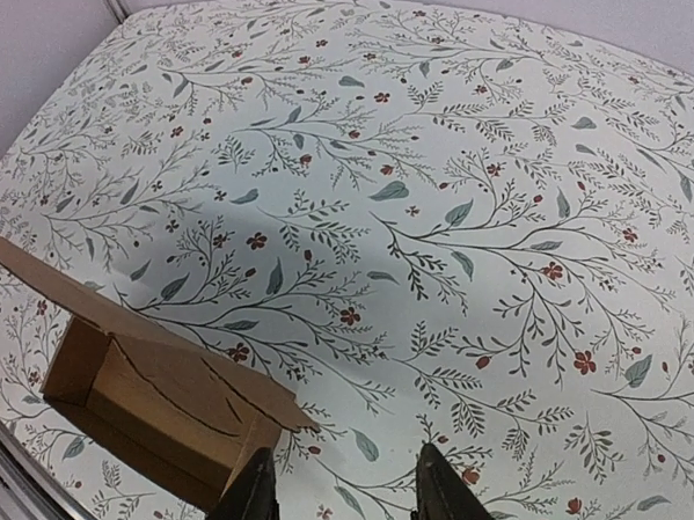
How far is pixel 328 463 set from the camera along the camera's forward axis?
24.3cm

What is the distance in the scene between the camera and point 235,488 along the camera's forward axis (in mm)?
72

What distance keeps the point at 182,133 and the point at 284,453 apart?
352mm

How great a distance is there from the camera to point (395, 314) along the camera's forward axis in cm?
28.5

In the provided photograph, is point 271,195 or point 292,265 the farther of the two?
point 271,195

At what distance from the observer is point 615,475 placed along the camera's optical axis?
20.6 cm

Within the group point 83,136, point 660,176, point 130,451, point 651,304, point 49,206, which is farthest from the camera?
point 83,136

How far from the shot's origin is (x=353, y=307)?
0.29m

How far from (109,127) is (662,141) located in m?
0.68

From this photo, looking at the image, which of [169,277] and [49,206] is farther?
[49,206]

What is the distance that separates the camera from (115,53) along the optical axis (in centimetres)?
55.5

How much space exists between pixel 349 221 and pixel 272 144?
0.12 m

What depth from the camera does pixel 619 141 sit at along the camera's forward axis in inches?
13.01

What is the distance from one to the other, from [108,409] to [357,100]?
15.01 inches

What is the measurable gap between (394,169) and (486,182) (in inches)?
3.23

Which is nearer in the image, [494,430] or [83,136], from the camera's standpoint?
[494,430]

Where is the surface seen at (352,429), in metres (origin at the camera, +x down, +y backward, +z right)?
(0.115, -0.252, 0.004)

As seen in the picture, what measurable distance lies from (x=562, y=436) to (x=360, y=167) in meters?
0.28

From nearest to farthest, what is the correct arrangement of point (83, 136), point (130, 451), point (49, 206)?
point (130, 451) < point (49, 206) < point (83, 136)

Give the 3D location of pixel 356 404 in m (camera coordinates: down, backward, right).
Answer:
(0.099, -0.259, 0.007)

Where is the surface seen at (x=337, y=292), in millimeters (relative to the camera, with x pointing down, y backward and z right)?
(25, -299, -7)

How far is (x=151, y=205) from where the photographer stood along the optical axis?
0.37m

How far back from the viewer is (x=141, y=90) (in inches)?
18.61
